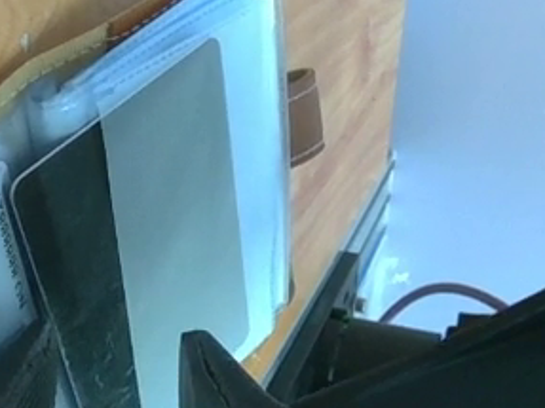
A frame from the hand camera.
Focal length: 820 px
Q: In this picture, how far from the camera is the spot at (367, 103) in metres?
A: 0.535
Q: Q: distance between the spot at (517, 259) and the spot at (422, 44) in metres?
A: 0.201
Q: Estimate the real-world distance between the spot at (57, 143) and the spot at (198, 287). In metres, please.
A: 0.063
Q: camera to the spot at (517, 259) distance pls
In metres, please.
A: 0.748
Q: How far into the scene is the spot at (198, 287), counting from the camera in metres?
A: 0.185
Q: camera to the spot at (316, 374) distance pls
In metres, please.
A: 0.431
